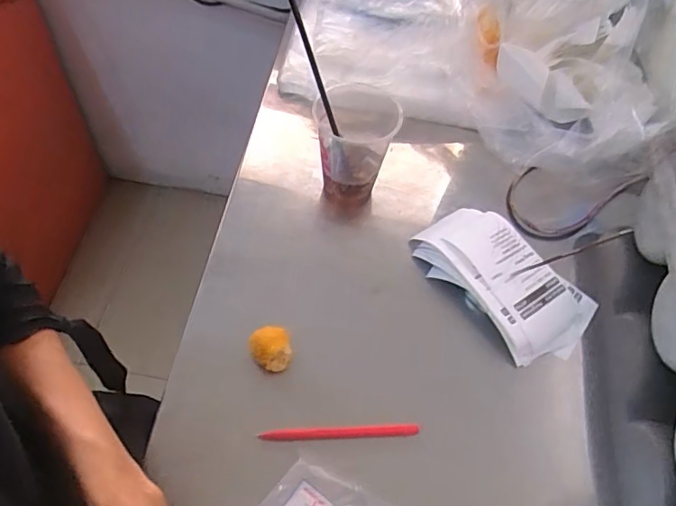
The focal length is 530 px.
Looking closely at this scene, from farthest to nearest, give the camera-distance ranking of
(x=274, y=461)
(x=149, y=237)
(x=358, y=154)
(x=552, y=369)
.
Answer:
(x=149, y=237), (x=358, y=154), (x=552, y=369), (x=274, y=461)

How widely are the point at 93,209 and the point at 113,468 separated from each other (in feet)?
5.074

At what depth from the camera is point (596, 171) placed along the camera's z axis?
61.1 centimetres

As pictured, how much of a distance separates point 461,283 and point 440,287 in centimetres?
2.7

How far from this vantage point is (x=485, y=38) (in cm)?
66.1

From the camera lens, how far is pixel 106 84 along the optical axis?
1461 millimetres

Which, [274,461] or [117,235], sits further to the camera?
[117,235]

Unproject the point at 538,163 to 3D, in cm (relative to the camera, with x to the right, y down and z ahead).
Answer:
(22.4, -10.0, 59.1)

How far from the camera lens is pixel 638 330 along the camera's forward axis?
565mm

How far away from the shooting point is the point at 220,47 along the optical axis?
124.1cm

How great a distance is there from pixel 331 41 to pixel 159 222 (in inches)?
47.25

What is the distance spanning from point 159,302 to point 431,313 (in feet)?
4.607

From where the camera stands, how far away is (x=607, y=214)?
64.6 cm

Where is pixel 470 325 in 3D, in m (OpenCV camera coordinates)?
(0.133, 0.073, 0.534)

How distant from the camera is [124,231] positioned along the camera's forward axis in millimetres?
1748

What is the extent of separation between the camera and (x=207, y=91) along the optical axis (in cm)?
140.0

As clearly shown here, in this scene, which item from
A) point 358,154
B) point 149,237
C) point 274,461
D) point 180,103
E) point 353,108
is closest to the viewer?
point 274,461

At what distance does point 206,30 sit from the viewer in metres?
1.206

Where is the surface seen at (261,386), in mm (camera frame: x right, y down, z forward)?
(-71, 124, 491)

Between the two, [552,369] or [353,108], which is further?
[353,108]

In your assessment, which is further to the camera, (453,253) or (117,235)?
(117,235)

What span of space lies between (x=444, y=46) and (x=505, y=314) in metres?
0.349

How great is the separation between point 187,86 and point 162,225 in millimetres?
517
